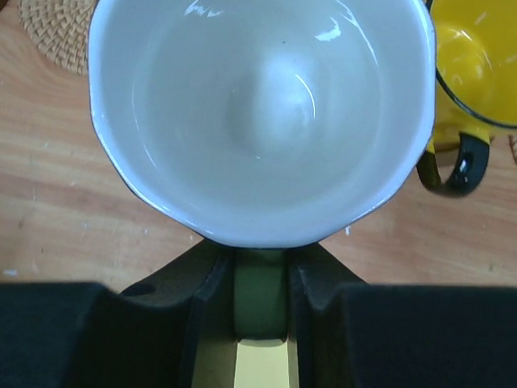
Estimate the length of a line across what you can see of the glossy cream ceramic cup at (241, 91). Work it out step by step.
Physical span ≈ 8.0 cm
Edges: (90, 91), (434, 91)
Span in the image = 434 - 90 = 344 px
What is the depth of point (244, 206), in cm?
10.0
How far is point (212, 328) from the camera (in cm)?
6.8
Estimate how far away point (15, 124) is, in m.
0.245
